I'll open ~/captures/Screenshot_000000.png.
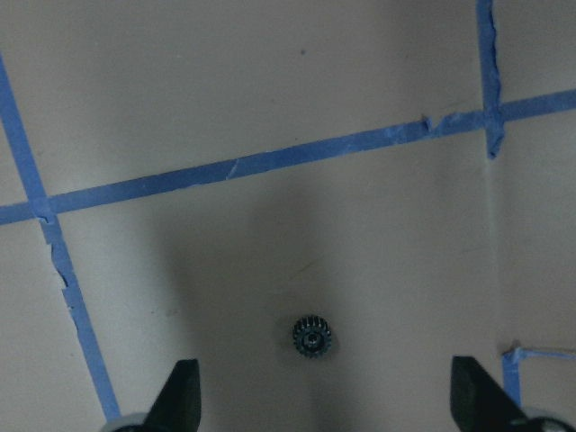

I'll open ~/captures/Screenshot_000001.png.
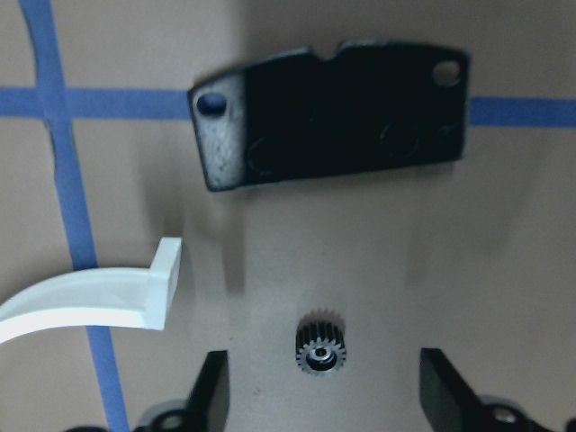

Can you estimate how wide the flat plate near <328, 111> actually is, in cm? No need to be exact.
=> 4 centimetres
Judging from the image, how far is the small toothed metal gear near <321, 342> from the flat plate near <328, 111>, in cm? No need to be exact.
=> Around 9 centimetres, point to point.
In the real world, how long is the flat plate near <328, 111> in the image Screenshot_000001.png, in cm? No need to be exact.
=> Around 9 centimetres, longest side.
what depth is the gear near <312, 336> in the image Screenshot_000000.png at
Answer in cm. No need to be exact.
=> About 24 centimetres.
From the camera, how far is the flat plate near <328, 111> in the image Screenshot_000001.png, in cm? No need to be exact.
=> It's roughly 13 centimetres from the lens.
